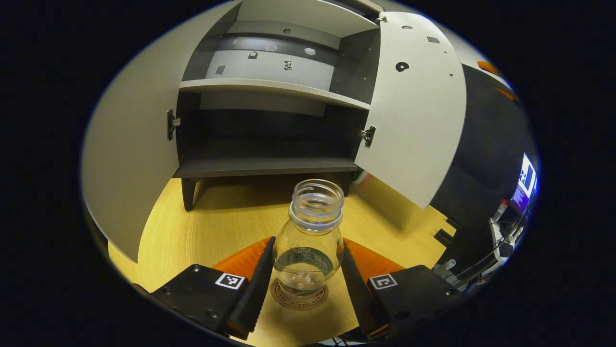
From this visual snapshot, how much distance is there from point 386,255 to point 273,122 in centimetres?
57.5

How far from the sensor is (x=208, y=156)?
30.5cm

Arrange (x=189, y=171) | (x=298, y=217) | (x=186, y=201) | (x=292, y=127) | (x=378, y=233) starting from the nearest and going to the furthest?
1. (x=298, y=217)
2. (x=189, y=171)
3. (x=186, y=201)
4. (x=378, y=233)
5. (x=292, y=127)

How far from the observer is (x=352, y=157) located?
43.7 cm

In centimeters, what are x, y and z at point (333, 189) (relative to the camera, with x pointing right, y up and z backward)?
(2.1, -1.1, -11.4)

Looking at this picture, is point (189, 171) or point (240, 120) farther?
point (240, 120)

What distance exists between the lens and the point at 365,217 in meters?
0.395

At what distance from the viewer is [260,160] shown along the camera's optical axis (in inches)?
13.20

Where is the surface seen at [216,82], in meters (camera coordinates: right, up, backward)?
(-0.155, 0.185, -0.183)

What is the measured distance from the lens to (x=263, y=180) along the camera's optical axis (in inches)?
18.82

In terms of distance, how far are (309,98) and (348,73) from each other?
20.6 centimetres

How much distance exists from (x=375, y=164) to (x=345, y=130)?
0.570ft

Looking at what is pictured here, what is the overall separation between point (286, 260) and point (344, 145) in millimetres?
423

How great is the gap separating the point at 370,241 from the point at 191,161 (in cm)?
46.0

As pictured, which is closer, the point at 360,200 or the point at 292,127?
the point at 360,200

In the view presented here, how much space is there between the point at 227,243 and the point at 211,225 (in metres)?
0.068

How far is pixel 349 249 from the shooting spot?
0.407 feet

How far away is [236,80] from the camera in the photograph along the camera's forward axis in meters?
0.198

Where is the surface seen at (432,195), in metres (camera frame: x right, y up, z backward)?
(0.239, -0.040, -0.216)

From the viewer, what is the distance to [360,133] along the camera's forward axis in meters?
0.368

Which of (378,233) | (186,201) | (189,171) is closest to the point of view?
(189,171)

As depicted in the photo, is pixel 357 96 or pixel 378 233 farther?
pixel 357 96

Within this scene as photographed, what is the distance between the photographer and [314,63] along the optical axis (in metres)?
0.437
